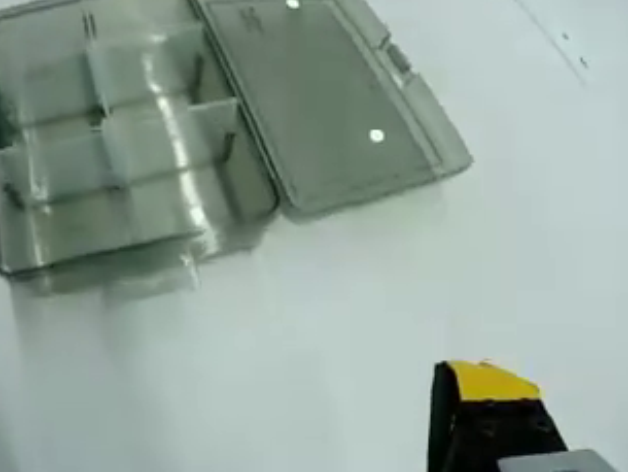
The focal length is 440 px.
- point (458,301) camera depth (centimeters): 23.2
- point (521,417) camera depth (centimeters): 8.6
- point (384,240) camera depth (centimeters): 23.3
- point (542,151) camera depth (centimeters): 29.9
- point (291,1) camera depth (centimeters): 25.2
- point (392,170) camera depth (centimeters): 21.8
